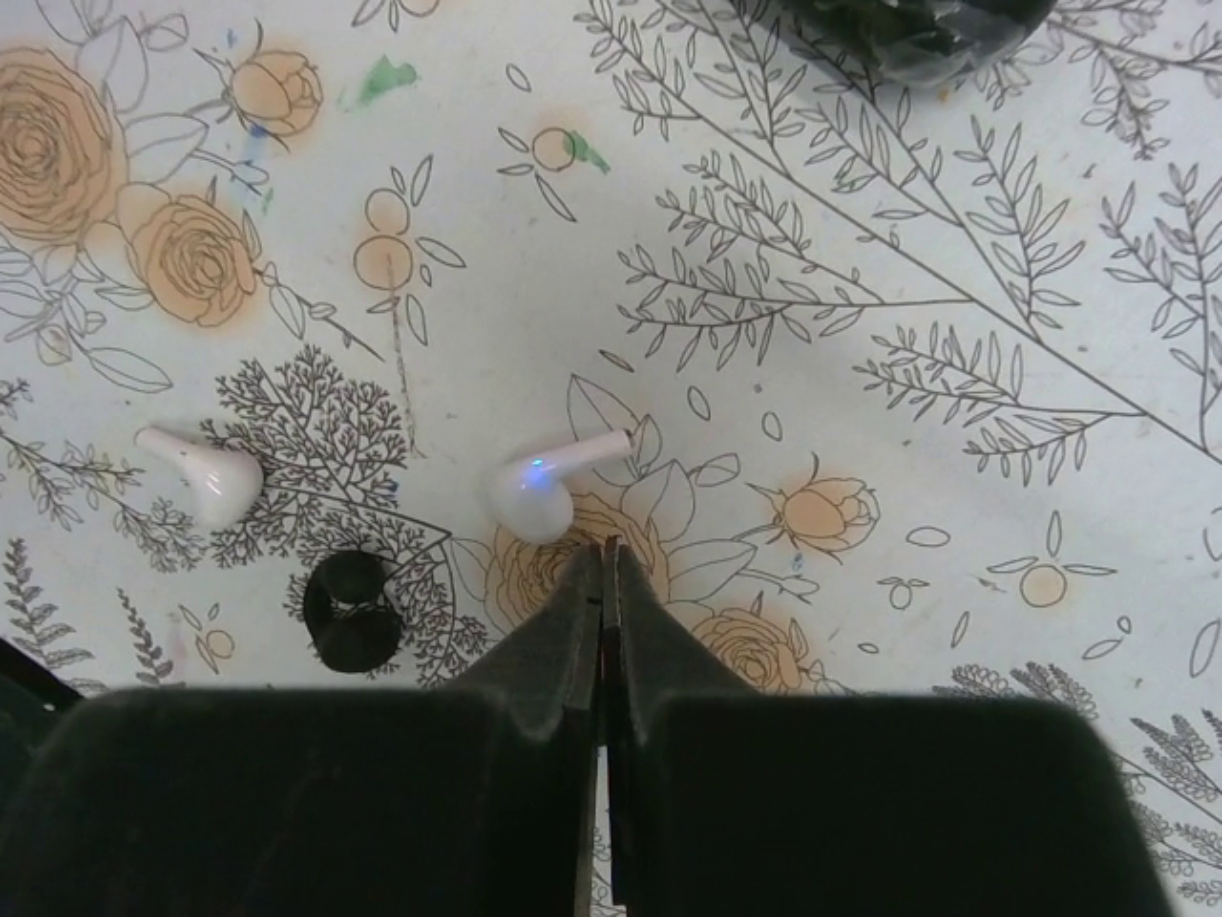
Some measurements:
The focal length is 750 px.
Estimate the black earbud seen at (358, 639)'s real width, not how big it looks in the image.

18 mm

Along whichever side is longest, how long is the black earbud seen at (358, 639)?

27 mm

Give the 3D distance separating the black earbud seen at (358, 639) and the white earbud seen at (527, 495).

53 mm

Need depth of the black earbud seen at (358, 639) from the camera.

165 mm

